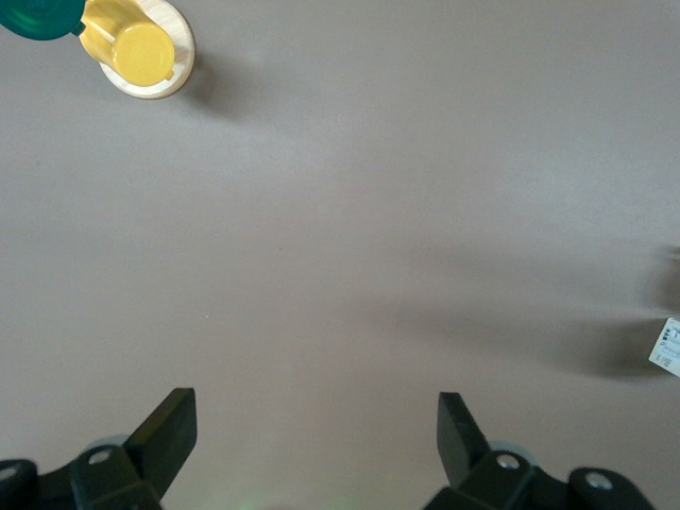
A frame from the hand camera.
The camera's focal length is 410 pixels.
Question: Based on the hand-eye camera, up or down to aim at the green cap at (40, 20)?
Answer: up

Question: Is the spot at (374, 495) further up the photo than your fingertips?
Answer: no

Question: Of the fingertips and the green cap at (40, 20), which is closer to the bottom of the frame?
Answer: the fingertips

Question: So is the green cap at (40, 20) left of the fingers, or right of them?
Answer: left

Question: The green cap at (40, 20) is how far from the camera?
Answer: 319 mm

